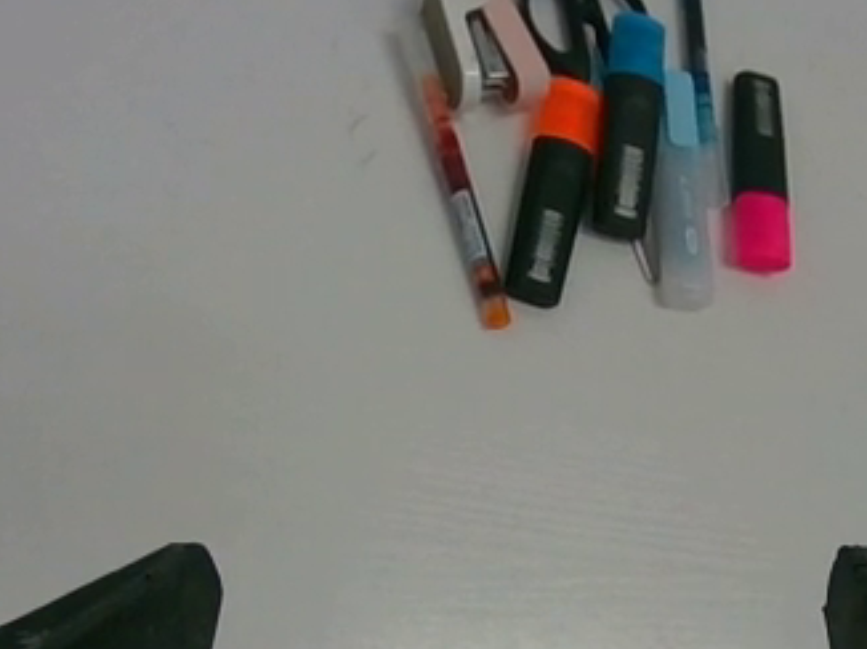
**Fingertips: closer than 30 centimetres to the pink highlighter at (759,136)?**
No.

